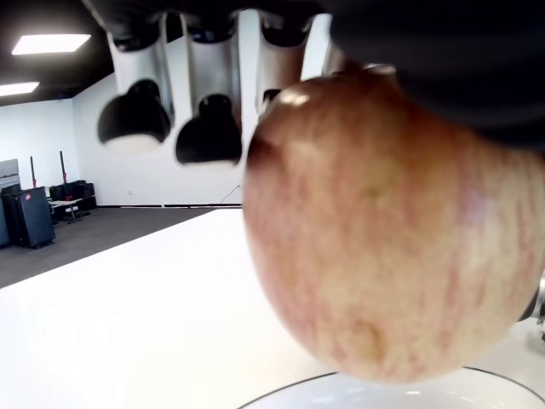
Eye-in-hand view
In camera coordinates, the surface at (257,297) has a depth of 411 mm.
